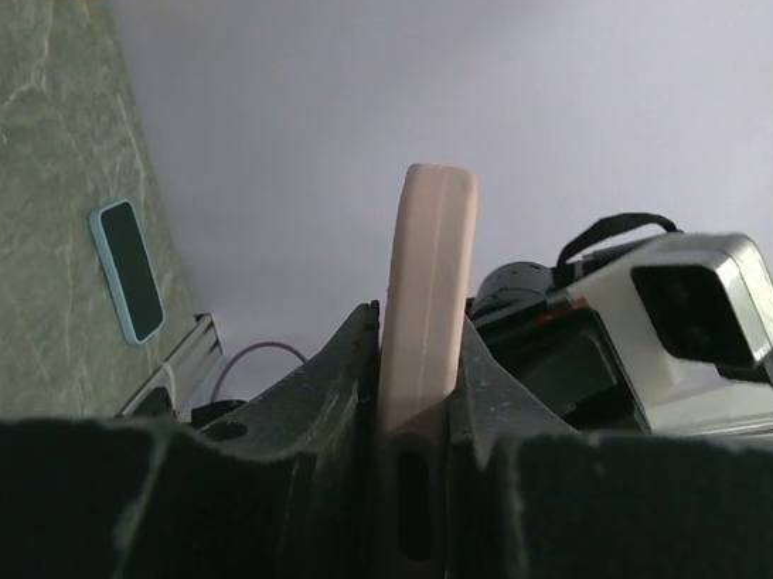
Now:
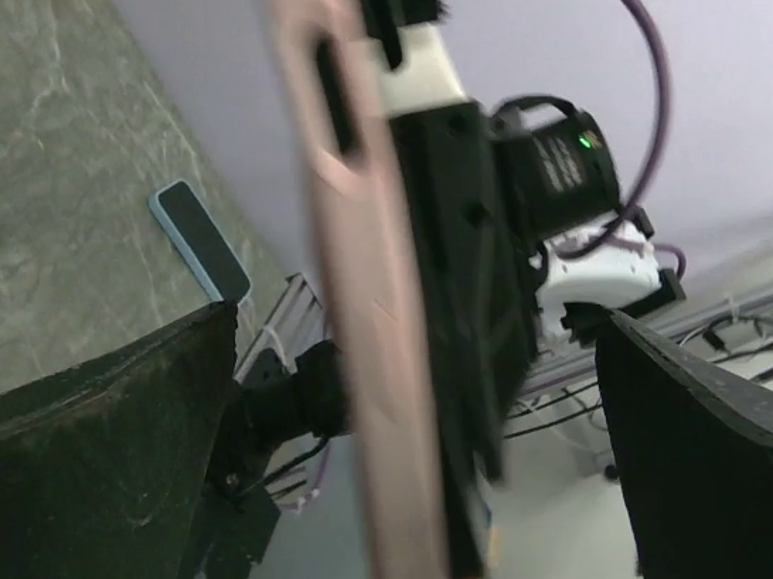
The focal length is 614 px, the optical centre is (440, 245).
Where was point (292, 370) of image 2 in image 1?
[181, 417]
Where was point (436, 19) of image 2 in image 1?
moved
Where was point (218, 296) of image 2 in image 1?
[130, 327]
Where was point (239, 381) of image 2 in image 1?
[125, 417]
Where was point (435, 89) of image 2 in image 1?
moved
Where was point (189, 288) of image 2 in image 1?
[103, 311]
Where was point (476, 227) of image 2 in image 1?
moved
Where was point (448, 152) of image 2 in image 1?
moved
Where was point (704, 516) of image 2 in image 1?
on the gripper
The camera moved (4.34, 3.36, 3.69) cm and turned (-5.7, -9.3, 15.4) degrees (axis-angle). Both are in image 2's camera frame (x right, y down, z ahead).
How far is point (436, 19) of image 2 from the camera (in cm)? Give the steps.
In image 1: it moved, so can't triangulate
Depth ~ 21.8 cm
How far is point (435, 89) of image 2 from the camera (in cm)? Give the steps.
In image 1: it moved, so can't triangulate
Depth ~ 22.2 cm
